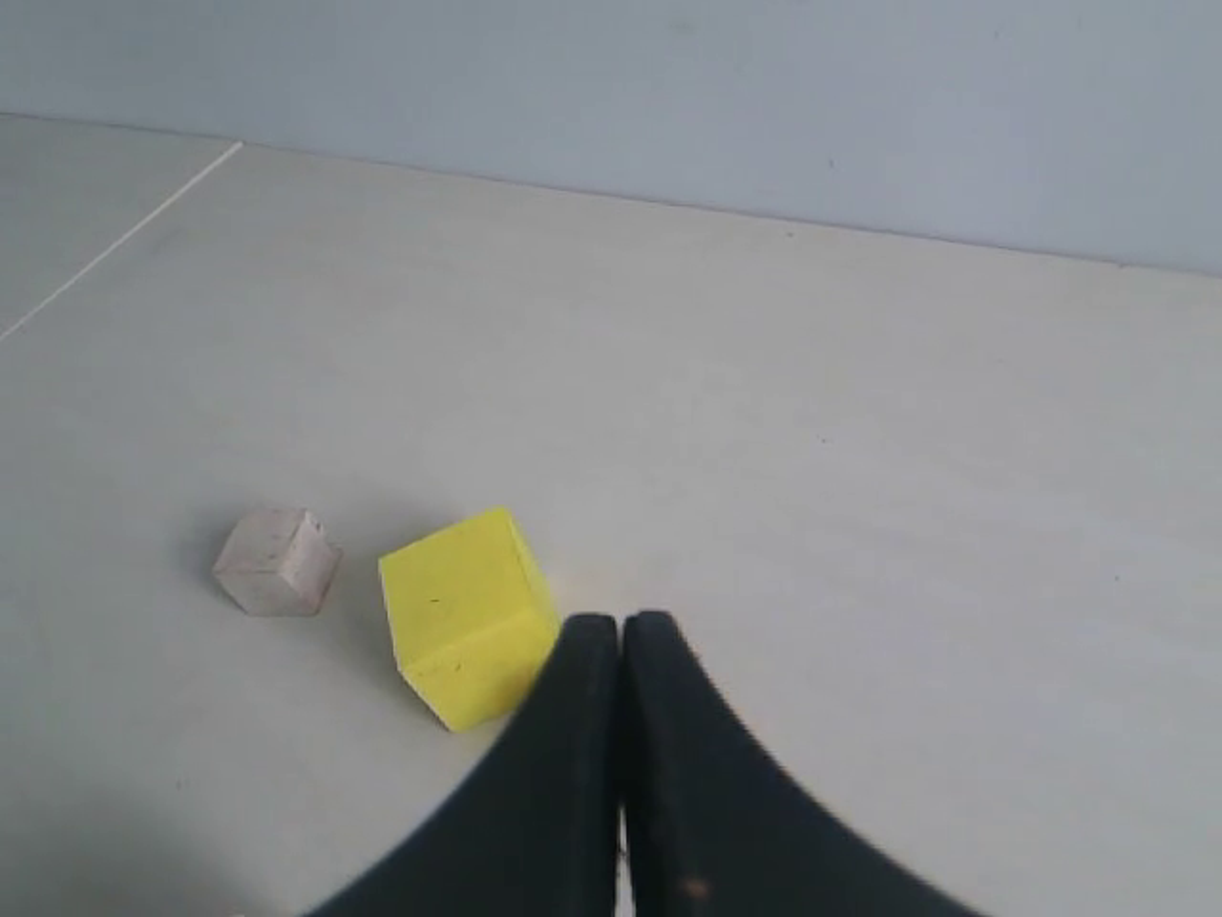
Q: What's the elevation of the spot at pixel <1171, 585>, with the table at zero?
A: 0.0 cm
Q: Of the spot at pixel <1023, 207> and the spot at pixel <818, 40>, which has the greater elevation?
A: the spot at pixel <818, 40>
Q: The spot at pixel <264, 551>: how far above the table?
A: 4.0 cm
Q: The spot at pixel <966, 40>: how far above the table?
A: 12.3 cm
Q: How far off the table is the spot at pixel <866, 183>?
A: 3.2 cm
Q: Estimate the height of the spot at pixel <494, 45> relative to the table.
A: 11.1 cm
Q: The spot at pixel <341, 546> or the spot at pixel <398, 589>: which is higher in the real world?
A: the spot at pixel <398, 589>
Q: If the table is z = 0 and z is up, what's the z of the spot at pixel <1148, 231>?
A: 2.2 cm
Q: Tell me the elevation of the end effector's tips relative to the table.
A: 26.1 cm
